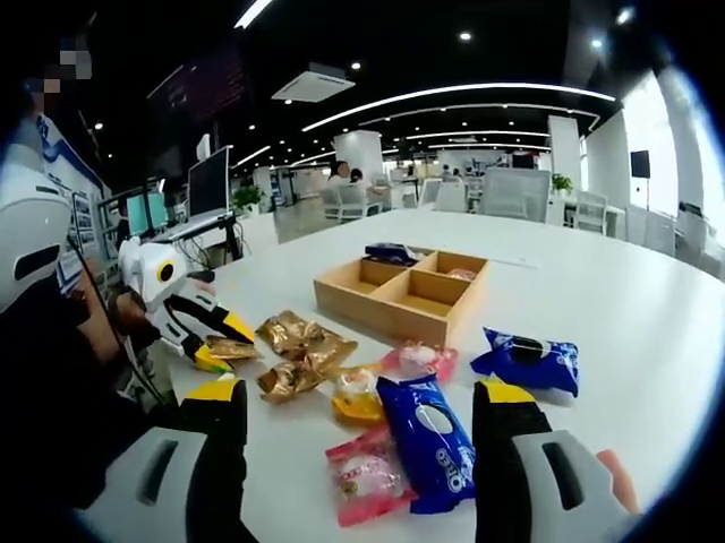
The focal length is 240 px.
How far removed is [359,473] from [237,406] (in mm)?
90

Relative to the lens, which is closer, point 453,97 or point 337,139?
point 453,97

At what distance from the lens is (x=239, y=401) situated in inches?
3.16

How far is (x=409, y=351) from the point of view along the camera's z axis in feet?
0.729

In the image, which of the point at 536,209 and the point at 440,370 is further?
the point at 536,209

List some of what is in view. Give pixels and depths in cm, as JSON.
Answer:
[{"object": "blue Oreo pack", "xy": [431, 441], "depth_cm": 11.4}, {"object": "pink pack", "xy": [365, 475], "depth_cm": 10.6}, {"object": "nut packet", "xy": [230, 348], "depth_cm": 23.1}, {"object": "yellow candy pack", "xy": [354, 396], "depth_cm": 17.8}, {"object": "dark blue pack", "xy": [391, 251], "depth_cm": 37.4}]

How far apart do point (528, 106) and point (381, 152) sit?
11.858 ft

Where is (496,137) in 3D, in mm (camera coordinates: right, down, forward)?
(3288, -3336, 4356)

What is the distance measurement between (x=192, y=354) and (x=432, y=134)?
6071mm

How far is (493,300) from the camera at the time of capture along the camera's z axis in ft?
1.046

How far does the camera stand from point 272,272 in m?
0.530

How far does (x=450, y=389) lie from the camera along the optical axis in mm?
190

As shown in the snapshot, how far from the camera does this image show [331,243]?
2.309 feet

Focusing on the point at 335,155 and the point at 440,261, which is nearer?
the point at 440,261

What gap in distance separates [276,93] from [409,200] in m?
2.638

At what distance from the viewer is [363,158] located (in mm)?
4996

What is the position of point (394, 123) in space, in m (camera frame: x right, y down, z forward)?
(0.828, -3.654, 4.871)

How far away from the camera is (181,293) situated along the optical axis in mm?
246
